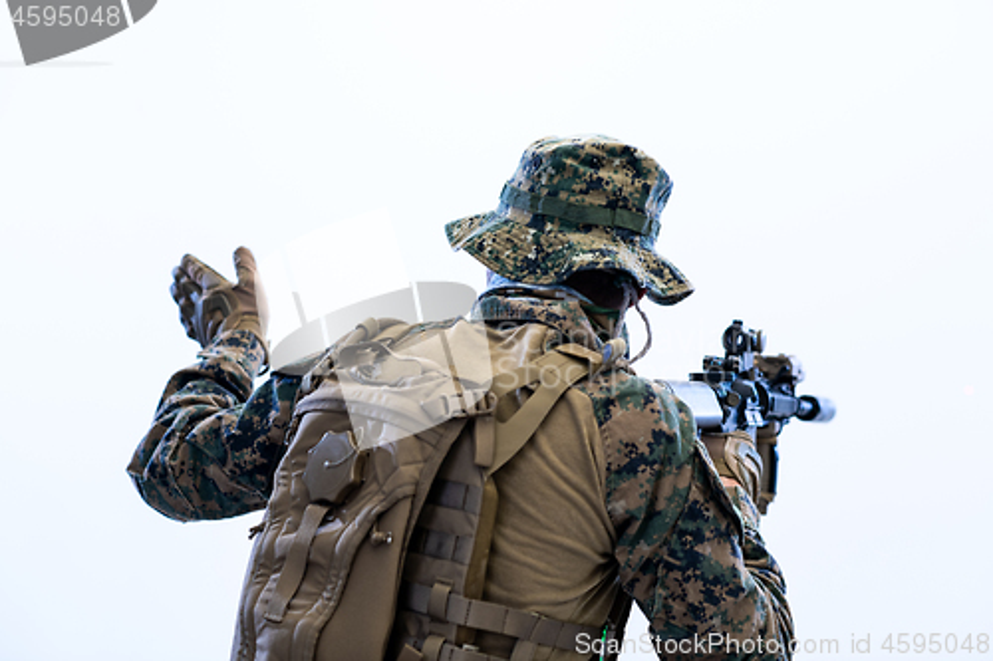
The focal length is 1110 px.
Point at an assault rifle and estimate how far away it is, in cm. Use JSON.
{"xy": [751, 397], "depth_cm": 160.8}
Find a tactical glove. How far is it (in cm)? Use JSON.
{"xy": [219, 298], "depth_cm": 142.7}
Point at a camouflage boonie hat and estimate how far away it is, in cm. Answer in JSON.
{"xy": [576, 217], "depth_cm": 114.9}
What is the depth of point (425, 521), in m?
1.04
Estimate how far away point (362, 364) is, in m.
1.09
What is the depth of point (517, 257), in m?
1.14
